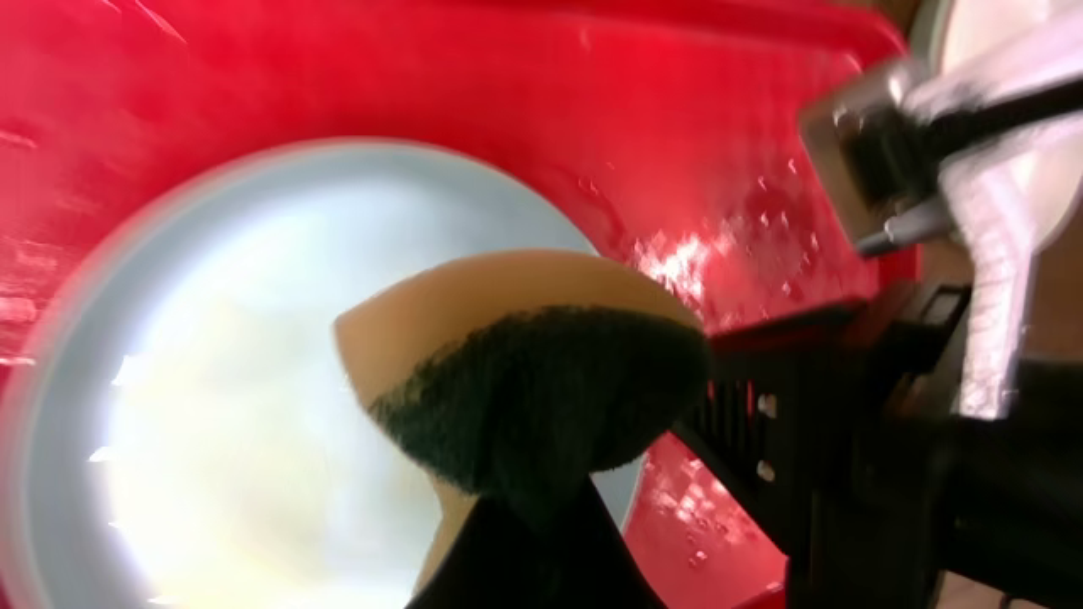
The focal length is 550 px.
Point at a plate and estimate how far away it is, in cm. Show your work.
Pixel: (222, 389)
Opposite edges: (81, 288), (415, 465)
Size in pixels = sqrt((415 - 81)**2 + (465 - 288)**2) = 378 px
True size ~ 10.8 cm
Depth = focal length * true size / size in pixels = 550 * 10.8 / 378 = 15.7 cm
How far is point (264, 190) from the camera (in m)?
0.161
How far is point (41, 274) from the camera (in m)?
0.141
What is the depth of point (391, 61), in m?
0.174
